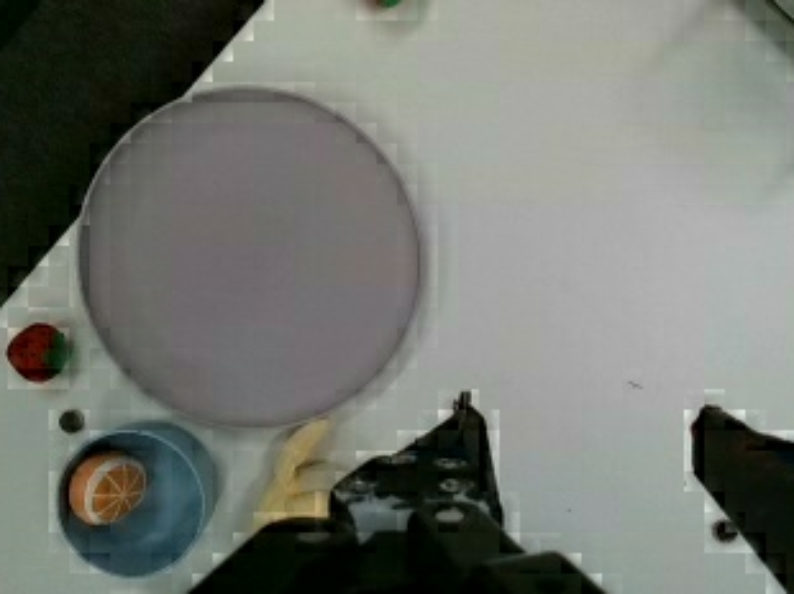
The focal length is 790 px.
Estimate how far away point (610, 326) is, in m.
0.56
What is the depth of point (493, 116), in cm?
54.4
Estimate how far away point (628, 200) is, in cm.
55.8
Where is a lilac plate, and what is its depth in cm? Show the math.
Position in the image: (249, 257)
Edges: (80, 257), (421, 257)
Size in the image = 421 − 80 = 341 px
Actual size ≈ 22.7 cm
Distance from the camera = focal length × actual size ÷ size in the image = 790 × 22.7 ÷ 341 = 52.6 cm
